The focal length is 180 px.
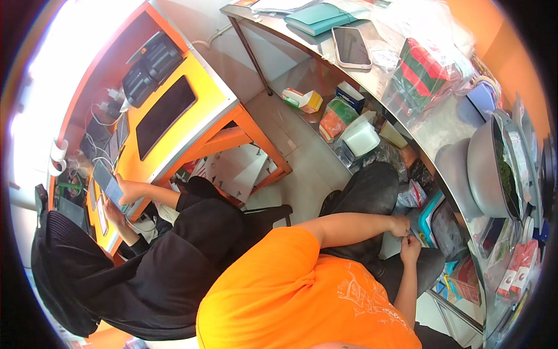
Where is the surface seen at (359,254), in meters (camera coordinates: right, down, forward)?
(0.227, 0.227, 0.453)

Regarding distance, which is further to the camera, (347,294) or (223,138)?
(223,138)

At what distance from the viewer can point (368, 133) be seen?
0.862 m

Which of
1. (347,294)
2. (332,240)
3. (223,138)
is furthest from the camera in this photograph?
(223,138)

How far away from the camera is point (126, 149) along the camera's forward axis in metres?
0.437

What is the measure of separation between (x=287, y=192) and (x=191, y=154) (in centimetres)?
84.9

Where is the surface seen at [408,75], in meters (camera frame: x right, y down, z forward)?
(0.263, -0.211, 0.255)

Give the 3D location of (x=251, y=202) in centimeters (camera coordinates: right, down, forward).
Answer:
(-21.9, 18.0, 124.0)

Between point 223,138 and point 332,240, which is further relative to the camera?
point 223,138

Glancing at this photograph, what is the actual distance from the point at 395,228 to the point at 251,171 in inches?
27.78

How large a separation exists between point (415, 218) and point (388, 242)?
29.8 cm

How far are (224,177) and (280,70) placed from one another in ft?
3.085

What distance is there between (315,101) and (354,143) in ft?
1.148

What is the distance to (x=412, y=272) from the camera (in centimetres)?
39.5

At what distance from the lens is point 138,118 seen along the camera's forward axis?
1.490 feet

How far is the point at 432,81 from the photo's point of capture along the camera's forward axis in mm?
202

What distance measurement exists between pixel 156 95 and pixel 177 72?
4.24 inches

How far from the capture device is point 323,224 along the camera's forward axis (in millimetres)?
413

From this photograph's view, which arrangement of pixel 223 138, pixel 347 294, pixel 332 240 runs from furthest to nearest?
pixel 223 138, pixel 332 240, pixel 347 294

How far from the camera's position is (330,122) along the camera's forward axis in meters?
0.958

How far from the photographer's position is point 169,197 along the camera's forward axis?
15.00 inches

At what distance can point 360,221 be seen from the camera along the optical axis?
448 millimetres
